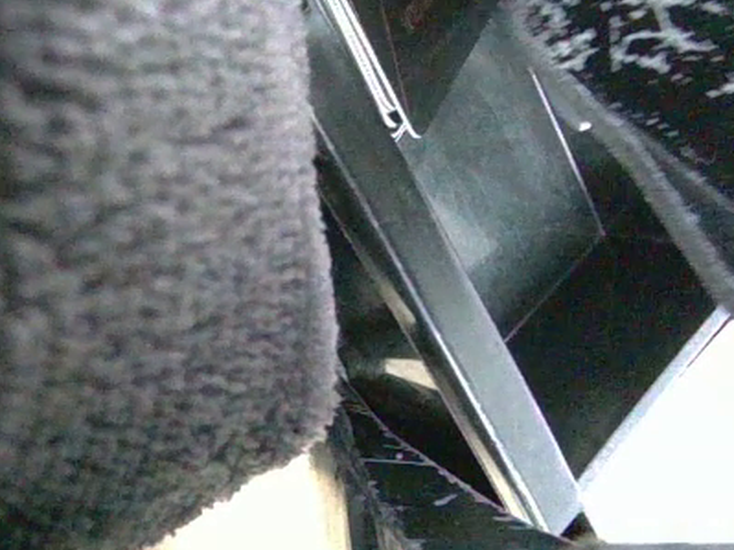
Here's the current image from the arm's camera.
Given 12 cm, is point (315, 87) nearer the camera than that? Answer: yep
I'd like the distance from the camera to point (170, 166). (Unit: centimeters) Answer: 5.1 cm or so.
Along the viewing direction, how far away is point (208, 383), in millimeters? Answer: About 59 mm.
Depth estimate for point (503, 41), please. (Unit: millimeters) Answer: The camera is 200 mm from point (503, 41).
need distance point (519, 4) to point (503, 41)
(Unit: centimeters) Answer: Straight line: 9.4 cm.
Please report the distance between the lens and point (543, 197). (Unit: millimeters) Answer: About 222 mm from the camera.
